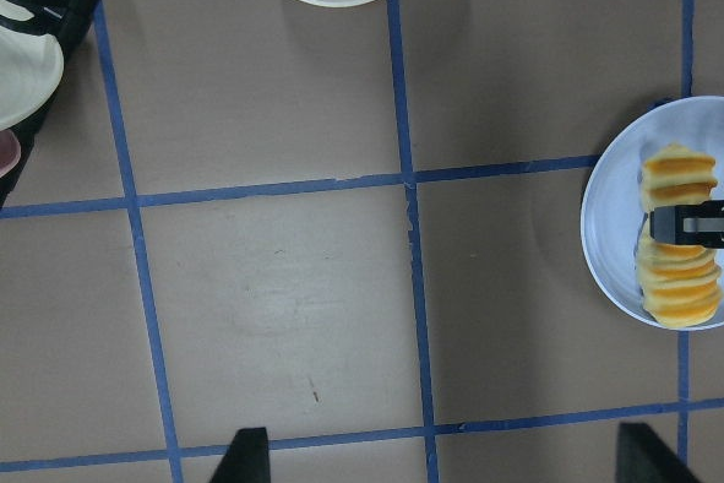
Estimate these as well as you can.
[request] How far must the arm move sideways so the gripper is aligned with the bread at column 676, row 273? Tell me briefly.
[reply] Just about 207 mm to the right.
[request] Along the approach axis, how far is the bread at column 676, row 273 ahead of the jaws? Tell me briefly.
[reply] Around 289 mm forward.
